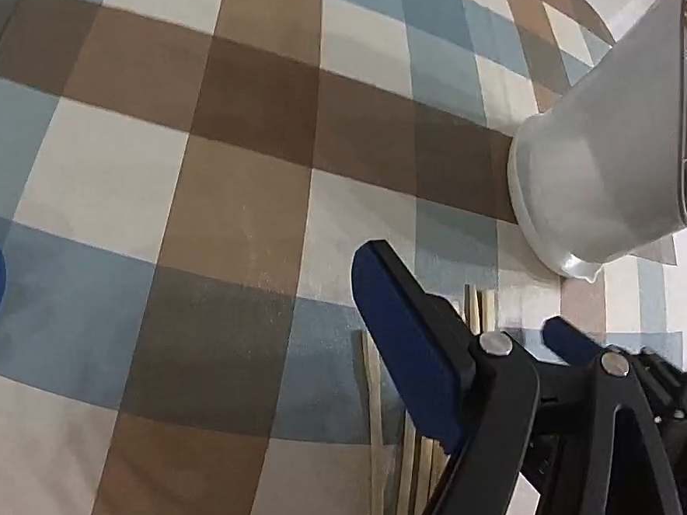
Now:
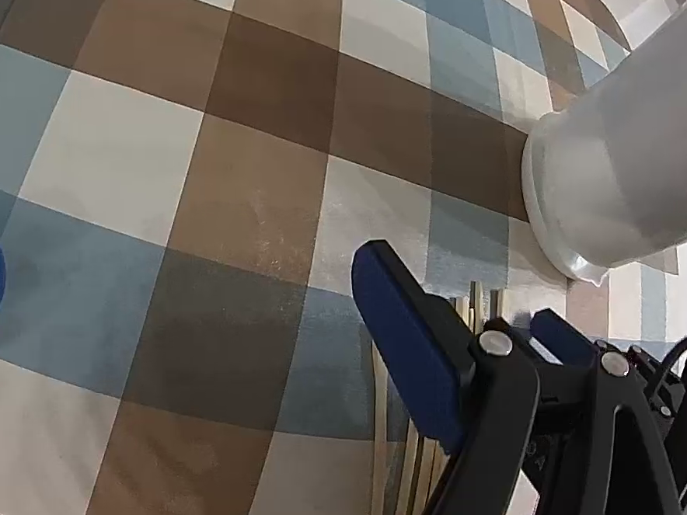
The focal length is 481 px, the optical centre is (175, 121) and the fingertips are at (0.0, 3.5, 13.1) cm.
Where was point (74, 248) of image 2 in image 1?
[66, 267]
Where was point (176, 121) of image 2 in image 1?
[162, 142]
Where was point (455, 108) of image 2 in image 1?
[438, 116]
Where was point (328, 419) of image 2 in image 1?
[323, 425]
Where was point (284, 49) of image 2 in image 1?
[265, 68]
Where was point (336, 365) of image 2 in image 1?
[328, 373]
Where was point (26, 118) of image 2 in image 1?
[18, 145]
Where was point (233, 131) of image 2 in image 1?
[218, 150]
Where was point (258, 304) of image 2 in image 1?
[249, 315]
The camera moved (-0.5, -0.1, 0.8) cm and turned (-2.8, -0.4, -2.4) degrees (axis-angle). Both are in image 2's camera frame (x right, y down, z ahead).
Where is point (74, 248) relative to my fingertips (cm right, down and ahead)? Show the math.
Same point in image 1: (66, 267)
Lens distortion: too large to triangulate
Depth by eye ≈ 17.6 cm
Right of the camera ≈ -3.8 cm
Down from the camera ≈ 4.8 cm
From the fingertips = (right, down, depth) − fingertips = (-3.8, 4.8, 17.6) − (0.0, 3.5, 13.1) = (-3.8, 1.3, 4.5) cm
Between the fingers? no
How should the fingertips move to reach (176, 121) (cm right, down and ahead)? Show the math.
Same point in image 1: (162, 142)
Lens distortion: too large to triangulate
Depth by eye ≈ 20.7 cm
Right of the camera = (x − centre x) × depth / focal length = (176 − 175) × 20.7 / 481 = 0.0 cm
Down from the camera = (y − centre y) × depth / focal length = (121 − 121) × 20.7 / 481 = 0.0 cm
From the fingertips = (right, down, depth) − fingertips = (0.0, 0.0, 20.7) − (0.0, 3.5, 13.1) = (0.0, -3.5, 7.6) cm
Between the fingers? no
